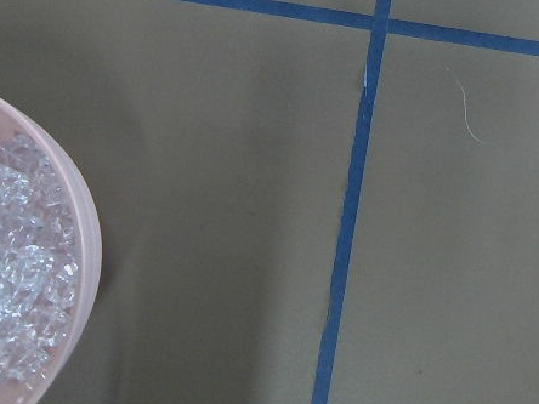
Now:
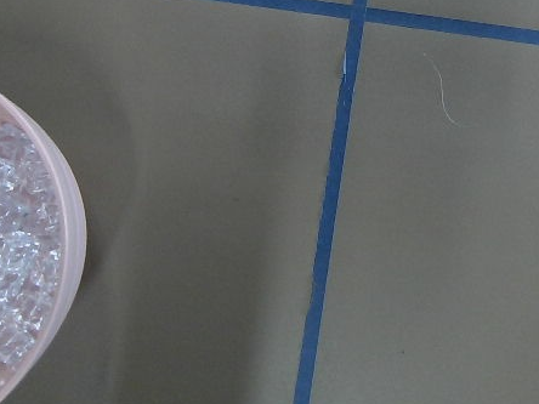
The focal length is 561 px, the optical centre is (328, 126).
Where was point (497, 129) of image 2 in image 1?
[520, 146]
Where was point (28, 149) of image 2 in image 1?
[42, 162]
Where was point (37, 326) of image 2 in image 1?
[50, 342]
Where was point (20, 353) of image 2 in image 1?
[33, 369]
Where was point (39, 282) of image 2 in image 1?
[53, 297]
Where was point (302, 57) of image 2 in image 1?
[322, 69]
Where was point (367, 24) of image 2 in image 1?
[389, 36]
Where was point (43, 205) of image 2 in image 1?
[57, 219]
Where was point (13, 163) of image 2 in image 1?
[28, 176]
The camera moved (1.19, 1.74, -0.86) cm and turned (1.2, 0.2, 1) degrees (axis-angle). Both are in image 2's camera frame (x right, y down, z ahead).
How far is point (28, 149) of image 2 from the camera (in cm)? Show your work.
Match in image 1: (42, 162)
Lens distortion: small
With the camera's turn undone = (42, 162) rotated by (-1.2, -0.2, -1) degrees = (40, 179)
Parallax in y = 179 - 149 = 30 px
Pixels from centre = 179 - 126 = 53 px
Depth = (focal length × move down - pixels from centre × move ahead) / parallax = (561 × 1.74 - 53 × (-0.86)) / 30 = (976.14 - (-45.58)) / 30 = 1021.72 / 30 = 34.1 cm
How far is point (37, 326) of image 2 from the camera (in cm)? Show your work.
Match in image 1: (50, 342)
Lens distortion: small
With the camera's turn undone = (50, 342) rotated by (-1.2, -0.2, -1) degrees = (49, 361)
Parallax in y = 361 - 326 = 35 px
Pixels from centre = 361 - 126 = 235 px
Depth = (focal length × move down - pixels from centre × move ahead) / parallax = (561 × 1.74 - 235 × (-0.86)) / 35 = (976.14 - (-202.1)) / 35 = 1178.24 / 35 = 33.7 cm
